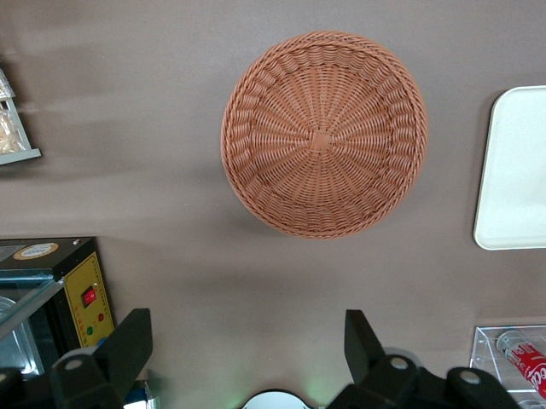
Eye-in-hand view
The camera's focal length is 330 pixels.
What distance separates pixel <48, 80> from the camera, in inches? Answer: about 19.8 inches
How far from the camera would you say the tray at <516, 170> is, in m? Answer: about 0.532 meters
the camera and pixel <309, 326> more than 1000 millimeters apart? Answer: no
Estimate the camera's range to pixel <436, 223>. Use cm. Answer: about 56.5 centimeters
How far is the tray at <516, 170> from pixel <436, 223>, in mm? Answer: about 148 millimeters
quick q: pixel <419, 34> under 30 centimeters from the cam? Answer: no
